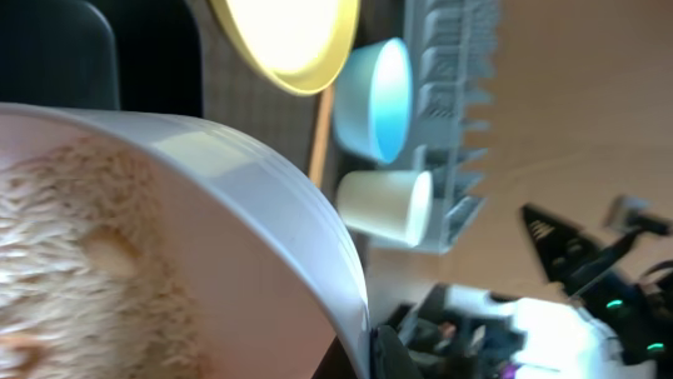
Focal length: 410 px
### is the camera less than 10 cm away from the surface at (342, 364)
yep

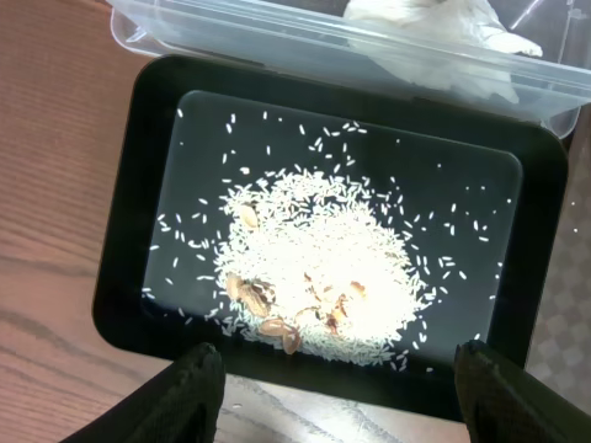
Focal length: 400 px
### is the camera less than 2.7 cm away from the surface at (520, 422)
nope

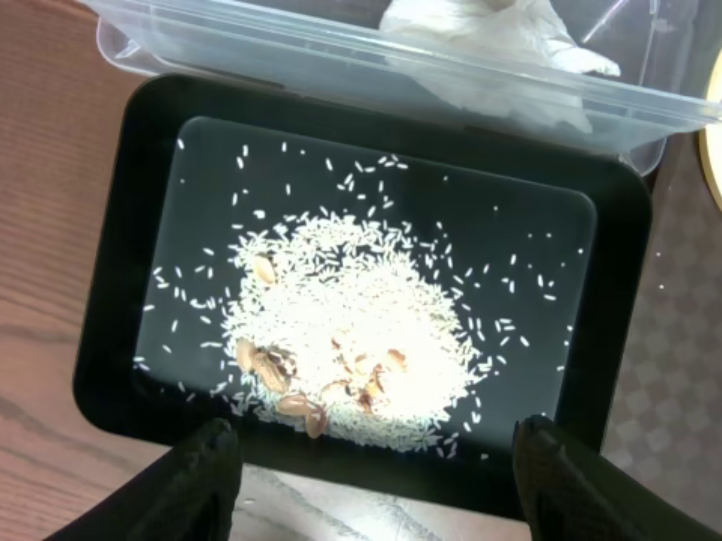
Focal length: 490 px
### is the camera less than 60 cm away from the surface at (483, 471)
yep

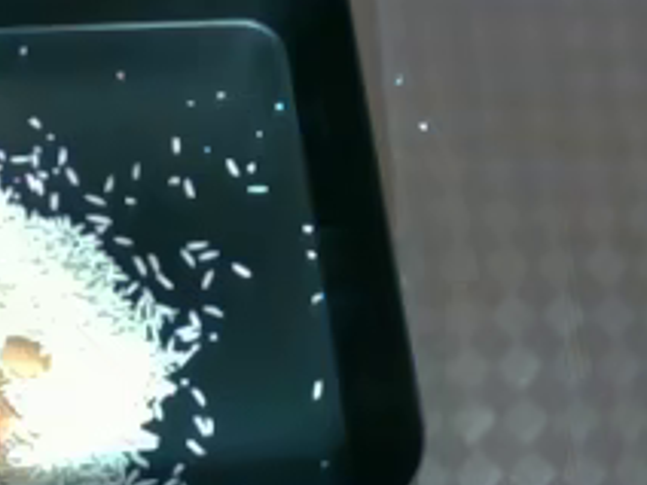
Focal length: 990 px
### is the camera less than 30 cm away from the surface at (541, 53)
nope

